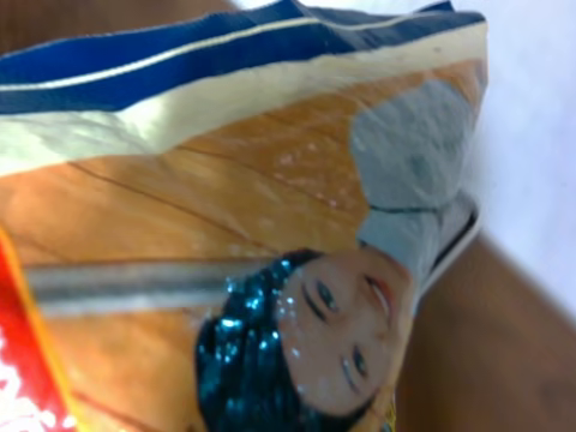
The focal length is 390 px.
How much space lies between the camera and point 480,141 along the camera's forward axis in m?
0.336

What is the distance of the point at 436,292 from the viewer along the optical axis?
1.379 feet

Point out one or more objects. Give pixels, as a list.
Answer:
- snack packet (175, 240)

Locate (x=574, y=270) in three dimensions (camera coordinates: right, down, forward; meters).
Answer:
(0.252, 0.048, 0.363)

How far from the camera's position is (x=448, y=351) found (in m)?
0.407

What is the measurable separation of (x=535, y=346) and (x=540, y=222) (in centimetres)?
16.4

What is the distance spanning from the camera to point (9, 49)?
343 mm

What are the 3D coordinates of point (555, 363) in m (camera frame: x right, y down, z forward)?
(0.281, 0.155, 0.433)

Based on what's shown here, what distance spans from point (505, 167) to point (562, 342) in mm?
213

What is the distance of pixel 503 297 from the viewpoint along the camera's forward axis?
428 mm

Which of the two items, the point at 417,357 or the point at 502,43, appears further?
the point at 417,357

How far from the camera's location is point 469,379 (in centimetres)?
40.6

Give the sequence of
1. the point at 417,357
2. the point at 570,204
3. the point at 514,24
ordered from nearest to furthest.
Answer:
the point at 514,24
the point at 570,204
the point at 417,357

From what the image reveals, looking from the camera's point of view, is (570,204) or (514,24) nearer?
(514,24)

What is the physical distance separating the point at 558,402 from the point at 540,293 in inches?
4.88

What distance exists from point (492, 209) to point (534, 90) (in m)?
0.124

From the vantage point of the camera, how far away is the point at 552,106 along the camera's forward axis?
0.927 ft

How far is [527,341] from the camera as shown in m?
0.435
